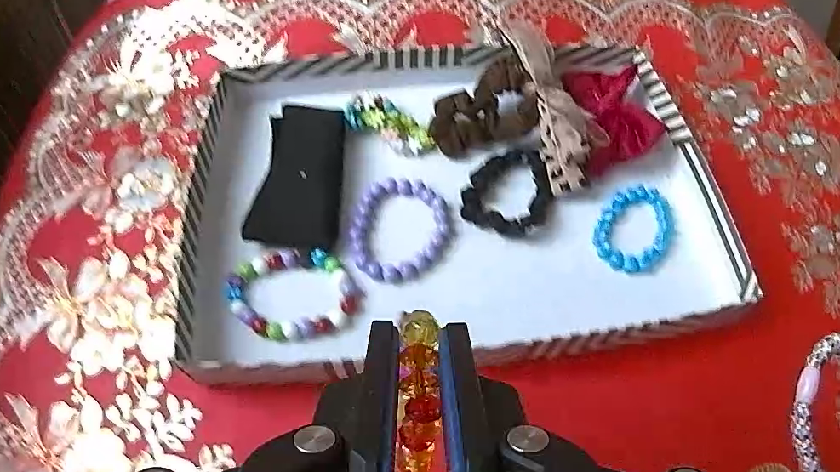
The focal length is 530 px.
the black pouch grip opening: 2 in
the brown scrunchie at (477, 111) depth value: 14 in
distant one of the striped tray, the black scrunchie at (507, 194): the black scrunchie
depth reading for the red bow: 14 in
